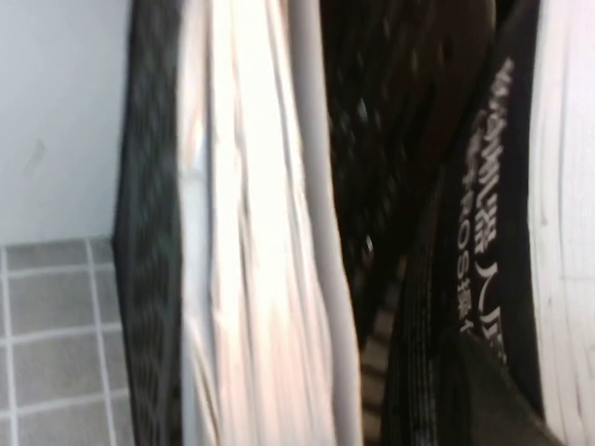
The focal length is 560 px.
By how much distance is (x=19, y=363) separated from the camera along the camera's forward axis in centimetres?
34.9

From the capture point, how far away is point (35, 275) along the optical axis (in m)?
0.38

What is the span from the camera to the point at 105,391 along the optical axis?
35.8 cm

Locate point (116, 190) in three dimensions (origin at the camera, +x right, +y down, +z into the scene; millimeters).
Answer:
(-113, -29, 361)

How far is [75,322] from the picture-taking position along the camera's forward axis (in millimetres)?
374

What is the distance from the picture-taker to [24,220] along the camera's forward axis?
1.208 ft

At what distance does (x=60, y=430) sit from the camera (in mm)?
338

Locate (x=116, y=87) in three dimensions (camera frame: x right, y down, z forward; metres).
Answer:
(-0.091, -0.076, 0.291)

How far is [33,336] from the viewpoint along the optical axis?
0.36 meters

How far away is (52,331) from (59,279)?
38 millimetres

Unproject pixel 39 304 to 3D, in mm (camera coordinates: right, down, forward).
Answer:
(-166, 45, 372)

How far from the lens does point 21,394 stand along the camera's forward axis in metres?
0.34

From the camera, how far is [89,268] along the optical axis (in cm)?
39.7
